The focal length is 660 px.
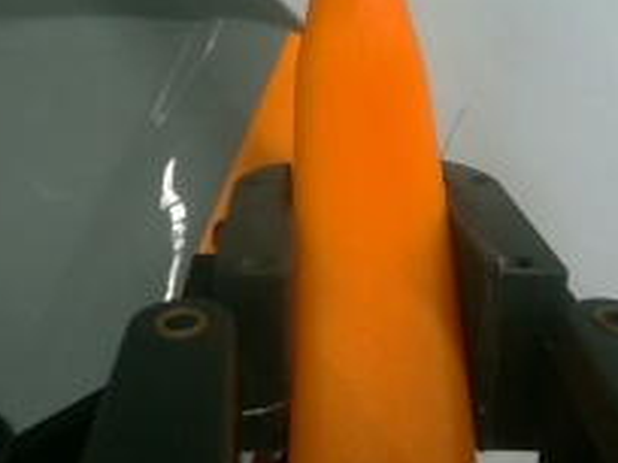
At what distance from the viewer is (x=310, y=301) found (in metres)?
0.084

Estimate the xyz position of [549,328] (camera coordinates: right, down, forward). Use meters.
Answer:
(0.027, 0.011, 0.076)

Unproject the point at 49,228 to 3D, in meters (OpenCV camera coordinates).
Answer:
(-0.062, -0.001, 0.157)

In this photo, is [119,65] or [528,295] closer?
[528,295]

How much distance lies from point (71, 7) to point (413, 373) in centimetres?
15.5

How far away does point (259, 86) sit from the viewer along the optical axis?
180 millimetres

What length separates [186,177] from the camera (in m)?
0.166

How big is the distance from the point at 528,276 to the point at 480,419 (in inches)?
0.74

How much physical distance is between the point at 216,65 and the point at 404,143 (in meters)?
0.101

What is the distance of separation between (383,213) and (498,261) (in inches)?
0.72

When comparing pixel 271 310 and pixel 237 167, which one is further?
pixel 237 167

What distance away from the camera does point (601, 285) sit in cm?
16.6

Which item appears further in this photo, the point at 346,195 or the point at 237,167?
the point at 237,167

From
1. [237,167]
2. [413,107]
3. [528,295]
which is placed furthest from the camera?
[237,167]

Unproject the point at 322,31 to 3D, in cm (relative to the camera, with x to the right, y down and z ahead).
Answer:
(0.2, -3.5, 11.3)

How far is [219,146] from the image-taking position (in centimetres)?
17.1

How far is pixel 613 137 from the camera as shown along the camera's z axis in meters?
0.185

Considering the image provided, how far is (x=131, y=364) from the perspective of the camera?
0.065m

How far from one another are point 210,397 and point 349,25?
7.4 cm

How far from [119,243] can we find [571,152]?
12.3 centimetres

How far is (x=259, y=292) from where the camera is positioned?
0.077m

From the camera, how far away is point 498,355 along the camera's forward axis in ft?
0.254

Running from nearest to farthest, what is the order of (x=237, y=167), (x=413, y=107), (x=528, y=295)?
1. (x=528, y=295)
2. (x=413, y=107)
3. (x=237, y=167)
